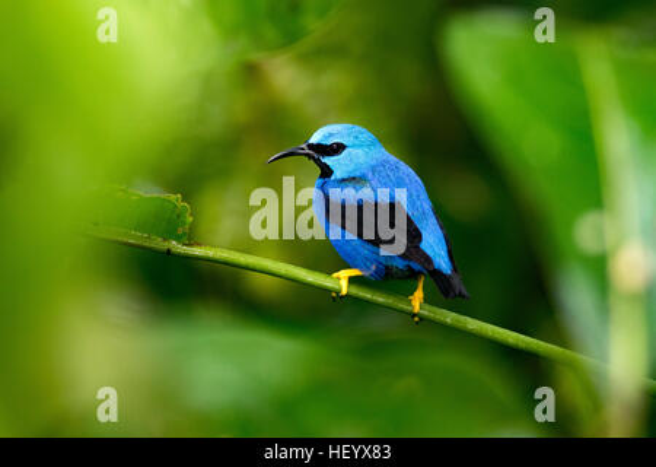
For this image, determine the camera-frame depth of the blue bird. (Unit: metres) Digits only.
0.391
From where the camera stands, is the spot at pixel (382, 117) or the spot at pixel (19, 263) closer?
spot at pixel (19, 263)
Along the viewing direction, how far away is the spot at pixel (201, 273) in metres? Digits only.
0.431
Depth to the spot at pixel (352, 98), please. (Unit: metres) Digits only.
0.449
